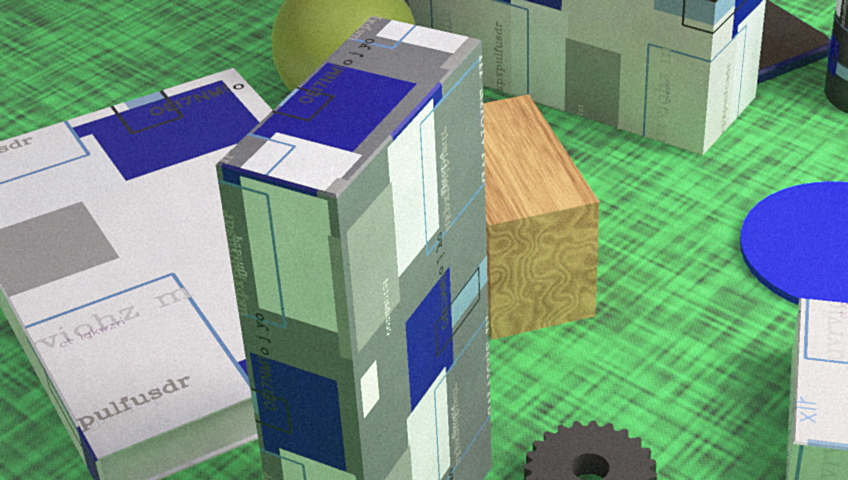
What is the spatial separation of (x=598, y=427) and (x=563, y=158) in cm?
11.8

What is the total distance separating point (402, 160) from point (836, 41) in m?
0.382

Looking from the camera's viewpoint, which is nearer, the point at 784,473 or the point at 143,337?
the point at 784,473

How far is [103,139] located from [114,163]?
0.022 metres

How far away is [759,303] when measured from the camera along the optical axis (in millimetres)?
642

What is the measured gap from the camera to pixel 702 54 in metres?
0.697

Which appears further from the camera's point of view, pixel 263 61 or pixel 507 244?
pixel 263 61

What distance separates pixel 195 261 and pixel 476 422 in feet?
0.536

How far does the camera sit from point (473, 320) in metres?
0.514

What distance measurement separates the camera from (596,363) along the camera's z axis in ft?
2.023

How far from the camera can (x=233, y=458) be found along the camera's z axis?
58.3 cm

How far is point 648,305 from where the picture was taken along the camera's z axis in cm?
64.4

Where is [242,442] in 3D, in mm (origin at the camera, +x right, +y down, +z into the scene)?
(-70, 79, 588)

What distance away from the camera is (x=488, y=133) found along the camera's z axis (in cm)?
64.5

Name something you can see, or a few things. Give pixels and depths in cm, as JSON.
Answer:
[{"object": "box", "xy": [367, 263], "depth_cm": 42.6}]

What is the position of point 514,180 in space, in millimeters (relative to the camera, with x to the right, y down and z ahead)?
(37, -24, 617)

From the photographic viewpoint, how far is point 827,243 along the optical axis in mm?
665

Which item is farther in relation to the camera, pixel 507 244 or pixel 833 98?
pixel 833 98
